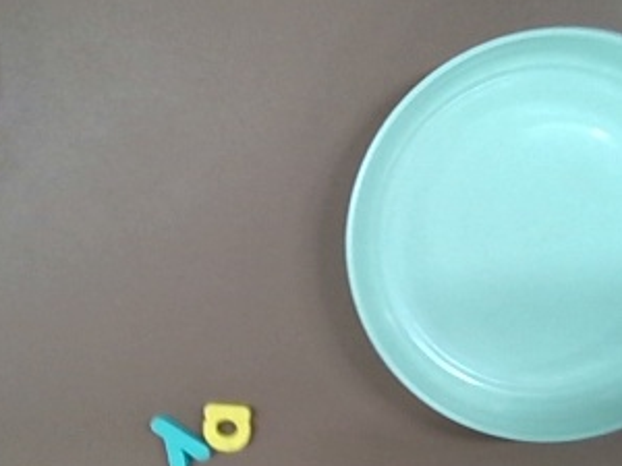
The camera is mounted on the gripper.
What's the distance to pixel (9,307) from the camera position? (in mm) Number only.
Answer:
428
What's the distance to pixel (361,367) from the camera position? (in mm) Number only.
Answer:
419
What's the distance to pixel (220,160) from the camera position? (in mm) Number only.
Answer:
417
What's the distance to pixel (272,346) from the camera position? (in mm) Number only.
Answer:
421
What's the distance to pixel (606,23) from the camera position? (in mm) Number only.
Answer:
401
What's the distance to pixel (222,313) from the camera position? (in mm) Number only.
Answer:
422
